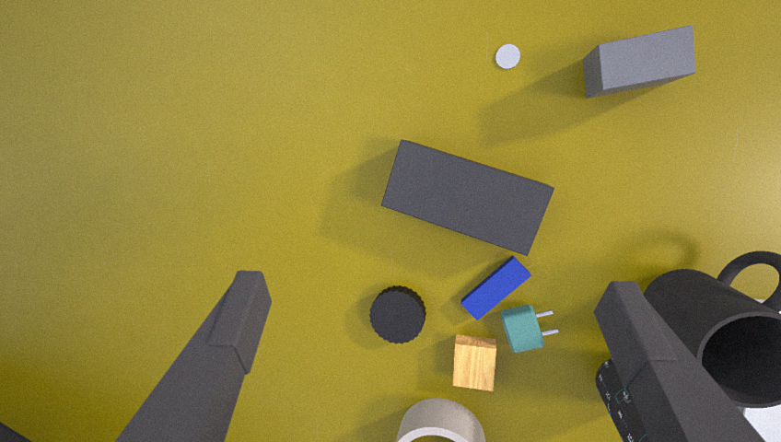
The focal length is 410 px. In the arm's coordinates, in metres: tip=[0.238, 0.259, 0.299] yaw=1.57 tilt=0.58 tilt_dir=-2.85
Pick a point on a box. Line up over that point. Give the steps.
Box: at (467, 196)
Going straight down, the gripper lands at: (463, 200)
Offset right in the picture ≈ 0.003 m
Offset up in the picture ≈ 0.003 m
Picture right, in the arm's axes = (cos(yaw), sin(yaw)) = (cos(1.57), sin(1.57)) = (0.001, 1.000)
Picture up, in the arm's axes = (-sin(yaw), cos(yaw)) = (-1.000, 0.001)
Move = offset right × picture right + offset up × picture up = 0.003 × (0.001, 1.000) + 0.003 × (-1.000, 0.001) = (-0.003, 0.003) m
New position = tip + move = (0.238, 0.259) + (-0.003, 0.003) = (0.235, 0.262) m
Length of the move = √((-0.003)² + 0.003²) = 0.004 m
Lined up before moving (within 0.02 m)? 0.004 < 0.02, so yes
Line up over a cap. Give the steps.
Cap: at (398, 314)
Going straight down, the gripper lands at: (463, 200)
Offset right in the picture ≈ -0.060 m
Offset up in the picture ≈ -0.122 m
Picture right, in the arm's axes = (cos(yaw), sin(yaw)) = (cos(1.57), sin(1.57)) = (0.001, 1.000)
Picture up, in the arm's axes = (-sin(yaw), cos(yaw)) = (-1.000, 0.001)
Move = offset right × picture right + offset up × picture up = -0.060 × (0.001, 1.000) + (-0.122) × (-1.000, 0.001) = (0.122, -0.060) m
New position = tip + move = (0.238, 0.259) + (0.122, -0.060) = (0.360, 0.199) m
Length of the move = √(0.122² + (-0.060)²) = 0.136 m
Lined up before moving (within 0.02 m)? 0.136 ≥ 0.02, so no
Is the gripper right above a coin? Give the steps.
Coin: at (507, 56)
Going straight down, the gripper lands at: (463, 200)
Offset right in the picture ≈ 0.031 m
Offset up in the picture ≈ 0.126 m
Picture right, in the arm's axes = (cos(yaw), sin(yaw)) = (cos(1.57), sin(1.57)) = (0.001, 1.000)
Picture up, in the arm's axes = (-sin(yaw), cos(yaw)) = (-1.000, 0.001)
Move = offset right × picture right + offset up × picture up = 0.031 × (0.001, 1.000) + 0.126 × (-1.000, 0.001) = (-0.126, 0.031) m
New position = tip + move = (0.238, 0.259) + (-0.126, 0.031) = (0.112, 0.290) m
Length of the move = √((-0.126)² + 0.031²) = 0.130 m
Lined up (within 0.02 m)? 0.130 ≥ 0.02, so no
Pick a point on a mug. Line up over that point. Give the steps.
Mug: at (736, 343)
Going straight down, the gripper lands at: (463, 200)
Offset right in the picture ≈ 0.226 m
Offset up in the picture ≈ -0.110 m
Picture right, in the arm's axes = (cos(yaw), sin(yaw)) = (cos(1.57), sin(1.57)) = (0.001, 1.000)
Picture up, in the arm's axes = (-sin(yaw), cos(yaw)) = (-1.000, 0.001)
Move = offset right × picture right + offset up × picture up = 0.226 × (0.001, 1.000) + (-0.110) × (-1.000, 0.001) = (0.110, 0.226) m
New position = tip + move = (0.238, 0.259) + (0.110, 0.226) = (0.348, 0.485) m
Length of the move = √(0.110² + 0.226²) = 0.251 m
Lined up before moving (within 0.02 m)? 0.251 ≥ 0.02, so no
